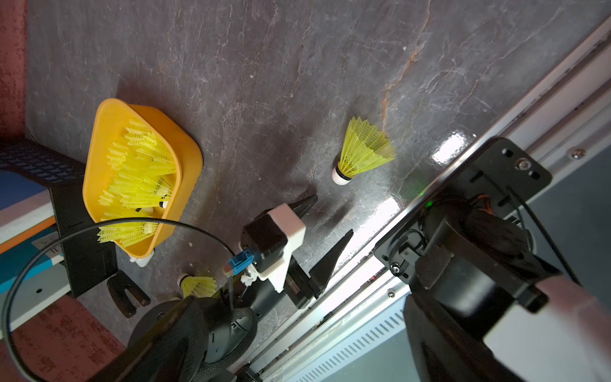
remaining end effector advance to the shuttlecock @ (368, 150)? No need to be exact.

It's 19 centimetres.

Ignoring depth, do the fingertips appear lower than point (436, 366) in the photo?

No.

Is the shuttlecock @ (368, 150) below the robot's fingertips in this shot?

No.

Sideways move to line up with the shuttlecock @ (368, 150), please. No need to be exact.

About 8 centimetres to the right, I think.

